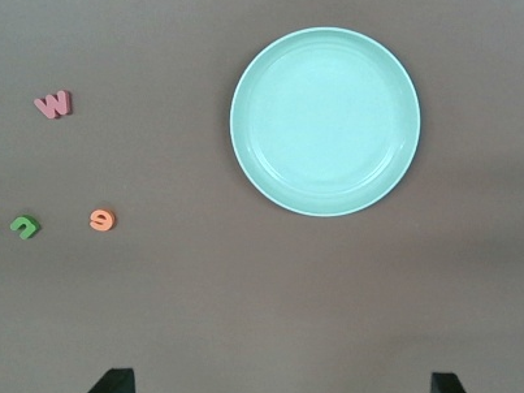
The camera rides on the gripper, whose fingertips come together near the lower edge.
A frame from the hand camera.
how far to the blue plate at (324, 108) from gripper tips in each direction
1.9 cm right; 11.4 cm up; 39.2 cm forward.
